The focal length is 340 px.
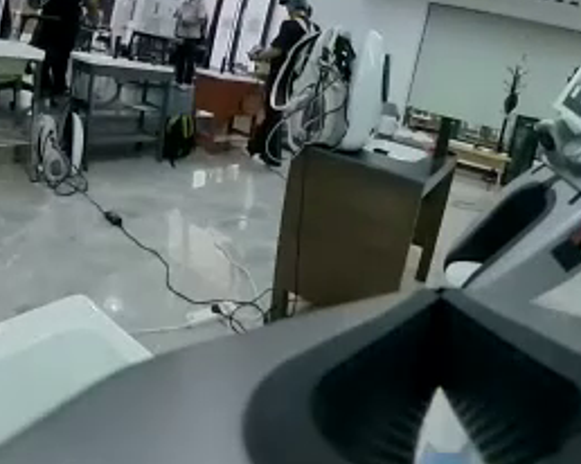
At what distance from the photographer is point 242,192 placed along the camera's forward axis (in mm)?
2836

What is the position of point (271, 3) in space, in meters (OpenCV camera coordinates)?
(-0.501, -3.204, 4.405)

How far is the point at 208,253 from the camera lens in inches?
77.87

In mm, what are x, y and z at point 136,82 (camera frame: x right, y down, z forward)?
(-1408, -1182, 2901)

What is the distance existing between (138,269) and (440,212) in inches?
58.93

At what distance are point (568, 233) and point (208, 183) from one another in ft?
9.423

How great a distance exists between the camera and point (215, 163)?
11.032 feet

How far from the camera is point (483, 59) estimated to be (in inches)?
149.13

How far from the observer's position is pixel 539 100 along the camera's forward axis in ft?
11.785

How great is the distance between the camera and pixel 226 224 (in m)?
2.310

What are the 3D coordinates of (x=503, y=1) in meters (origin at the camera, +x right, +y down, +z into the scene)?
(2.744, -3.121, 3.289)

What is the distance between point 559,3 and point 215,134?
188.60 inches

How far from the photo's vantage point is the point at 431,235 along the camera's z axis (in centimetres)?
173.7

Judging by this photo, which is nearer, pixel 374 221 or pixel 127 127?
pixel 374 221

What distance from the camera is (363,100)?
99.5cm

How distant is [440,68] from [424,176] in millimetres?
4135

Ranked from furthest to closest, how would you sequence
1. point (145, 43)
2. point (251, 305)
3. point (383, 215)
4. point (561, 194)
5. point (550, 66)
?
point (145, 43) → point (550, 66) → point (251, 305) → point (383, 215) → point (561, 194)

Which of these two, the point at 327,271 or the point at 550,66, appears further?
the point at 550,66

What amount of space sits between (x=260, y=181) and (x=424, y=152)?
76.21 inches

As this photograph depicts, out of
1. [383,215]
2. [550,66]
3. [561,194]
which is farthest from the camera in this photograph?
[550,66]

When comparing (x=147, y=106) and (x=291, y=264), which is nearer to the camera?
(x=291, y=264)

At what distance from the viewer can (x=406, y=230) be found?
1.042 metres

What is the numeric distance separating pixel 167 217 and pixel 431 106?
12.777ft
